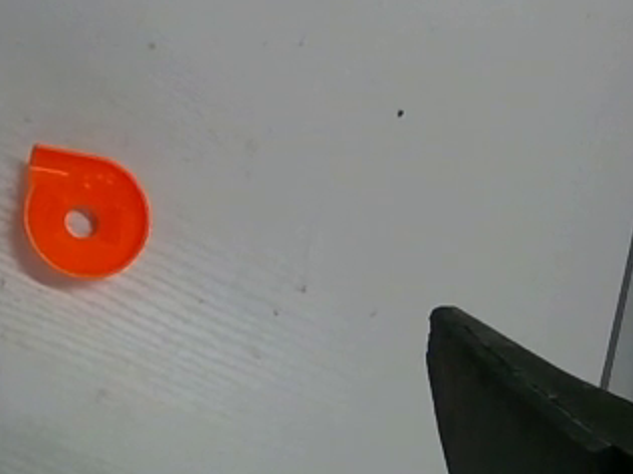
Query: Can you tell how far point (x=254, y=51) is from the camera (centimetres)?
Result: Roughly 36.1 cm.
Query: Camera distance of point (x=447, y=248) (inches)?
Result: Roughly 15.5 in.
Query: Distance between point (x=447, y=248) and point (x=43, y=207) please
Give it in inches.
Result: Roughly 7.7 in.
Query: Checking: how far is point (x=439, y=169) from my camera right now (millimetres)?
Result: Roughly 401 mm.
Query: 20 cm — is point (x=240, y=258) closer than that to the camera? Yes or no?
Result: No.
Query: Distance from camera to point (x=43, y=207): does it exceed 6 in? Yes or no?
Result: Yes.
